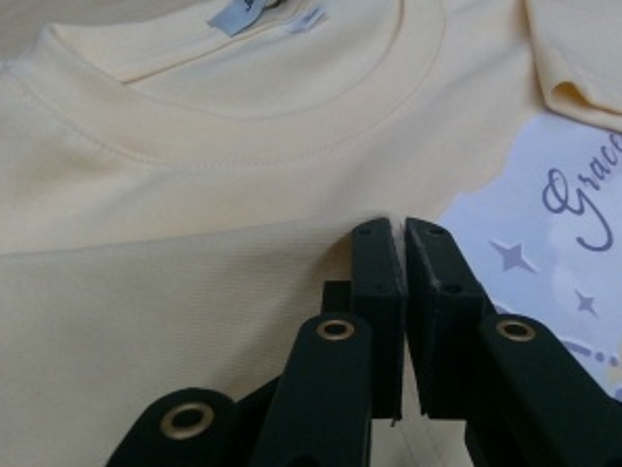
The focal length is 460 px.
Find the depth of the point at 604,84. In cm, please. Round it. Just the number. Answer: 17
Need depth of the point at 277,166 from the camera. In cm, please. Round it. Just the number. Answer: 15
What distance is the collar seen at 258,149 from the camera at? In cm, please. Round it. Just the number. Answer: 15
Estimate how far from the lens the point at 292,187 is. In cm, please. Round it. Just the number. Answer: 14
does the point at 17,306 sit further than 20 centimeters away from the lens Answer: No
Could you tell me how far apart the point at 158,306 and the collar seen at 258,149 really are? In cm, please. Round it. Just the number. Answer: 7
